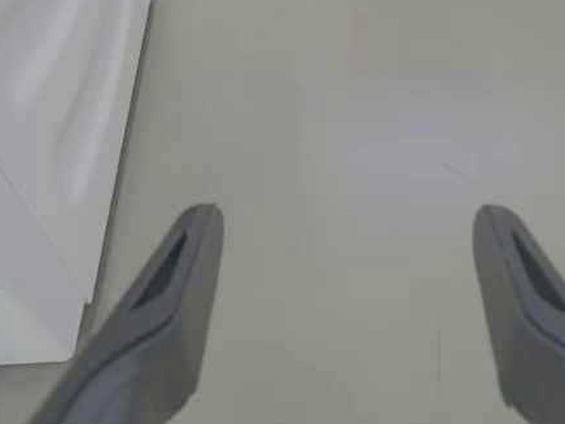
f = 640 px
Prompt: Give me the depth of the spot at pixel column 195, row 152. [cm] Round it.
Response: 53cm

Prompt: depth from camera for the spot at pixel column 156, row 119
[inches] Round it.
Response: 22in

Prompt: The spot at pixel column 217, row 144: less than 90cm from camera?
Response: yes

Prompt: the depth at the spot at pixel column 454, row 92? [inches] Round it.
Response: 22in

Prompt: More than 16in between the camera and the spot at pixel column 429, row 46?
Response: yes

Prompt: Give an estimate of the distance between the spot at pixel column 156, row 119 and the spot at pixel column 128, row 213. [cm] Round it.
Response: 10cm

